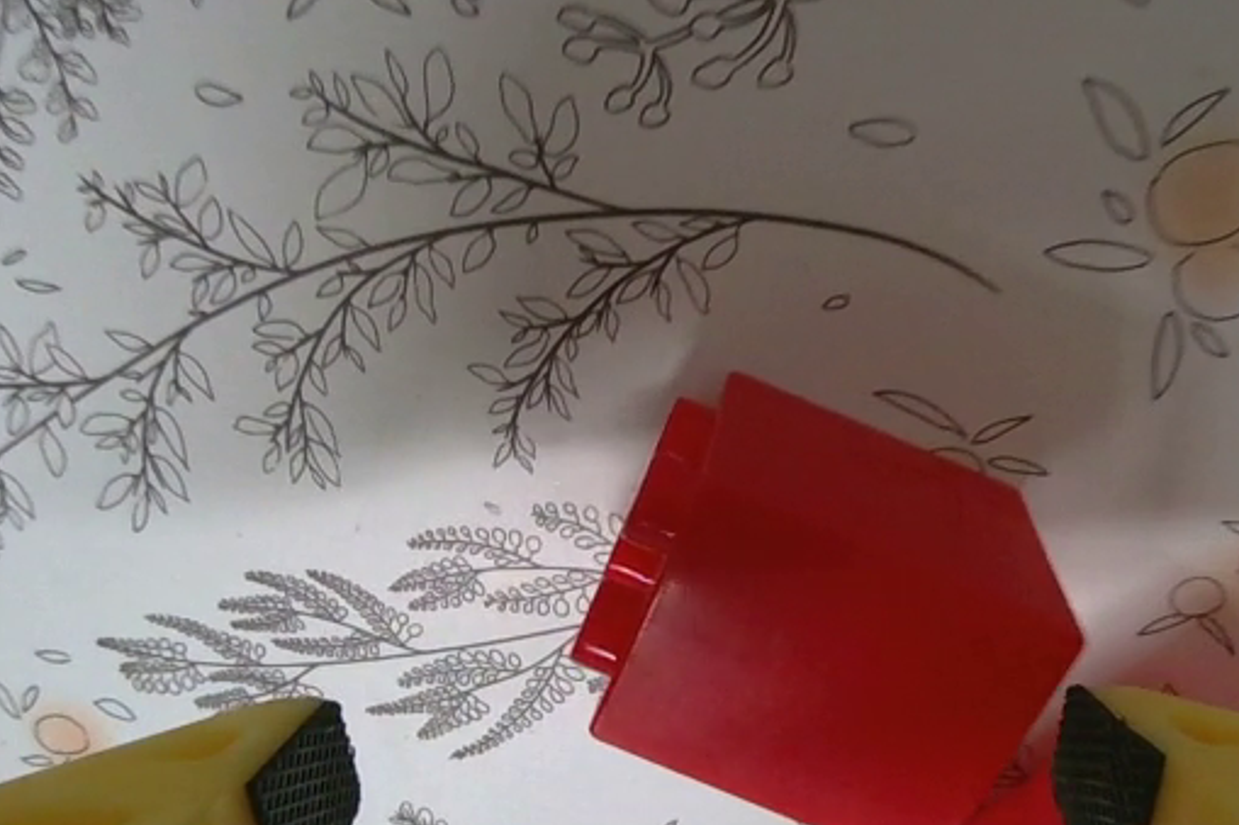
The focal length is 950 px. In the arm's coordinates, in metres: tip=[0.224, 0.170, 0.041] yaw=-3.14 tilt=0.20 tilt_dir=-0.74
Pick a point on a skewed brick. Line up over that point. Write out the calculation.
Skewed brick: at (845, 643)
Spot straight below the gripper: (707, 729)
Offset right in the picture ≈ 0.013 m
Offset up in the picture ≈ 0.010 m
Picture right, in the arm's axes = (cos(yaw), sin(yaw)) = (cos(-3.14), sin(-3.14)) = (-1.000, -0.002)
Picture up, in the arm's axes = (-sin(yaw), cos(yaw)) = (0.002, -1.000)
Move = offset right × picture right + offset up × picture up = 0.013 × (-1.000, -0.002) + 0.010 × (0.002, -1.000) = (-0.013, -0.010) m
New position = tip + move = (0.224, 0.170) + (-0.013, -0.010) = (0.211, 0.160) m
Length of the move = √((-0.013)² + (-0.010)²) = 0.016 m
Lined up already (within 0.02 m)? 0.016 < 0.02, so yes
